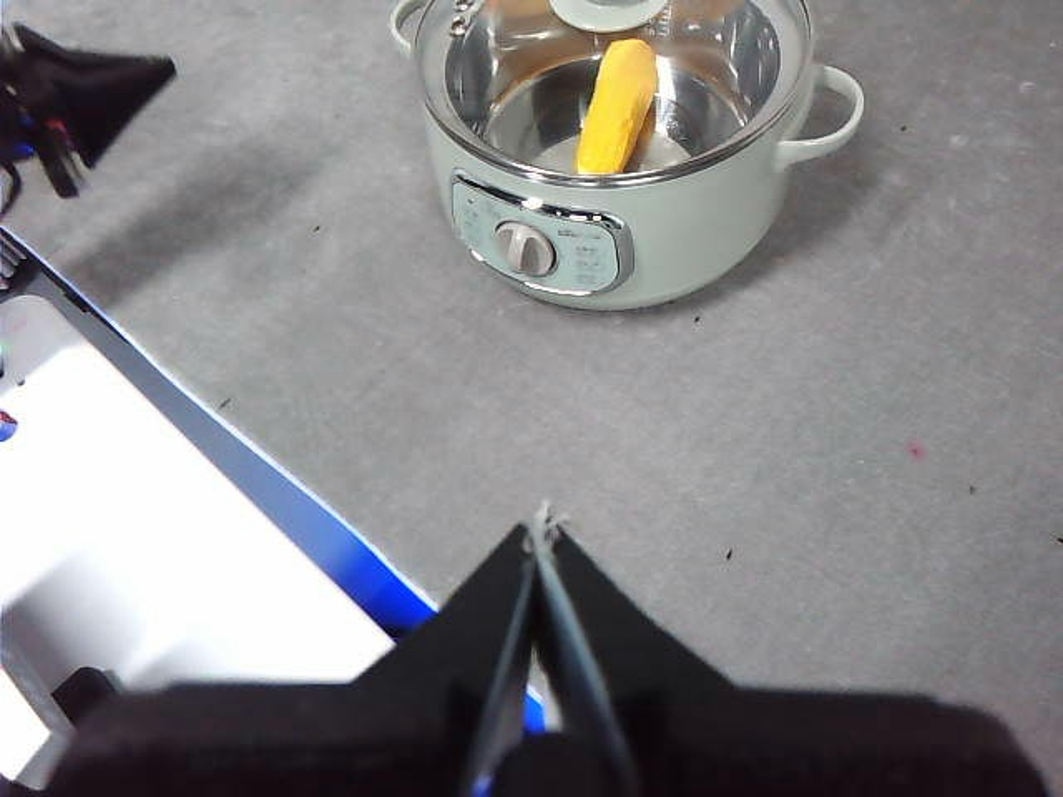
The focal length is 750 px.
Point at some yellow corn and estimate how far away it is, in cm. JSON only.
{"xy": [617, 107], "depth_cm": 49.2}
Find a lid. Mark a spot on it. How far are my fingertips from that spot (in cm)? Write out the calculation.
Where the fingertips would meet: at (544, 540), depth ≈ 13.4 cm
Lid: at (497, 68), depth ≈ 49.7 cm
Forward = object depth − fingertip depth = 49.7 − 13.4 = 36.3 cm
Right of the fingertips ≈ -3.1 cm
Down from the fingertips ≈ -24.3 cm
Total distance = √(forward² + right² + down²) = √(36.3² + (-3.1)² + (-24.3)²) = 43.8 cm
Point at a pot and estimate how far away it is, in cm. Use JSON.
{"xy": [607, 216], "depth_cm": 40.0}
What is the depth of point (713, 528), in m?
0.440
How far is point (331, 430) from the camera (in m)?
0.487
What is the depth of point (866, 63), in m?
0.606
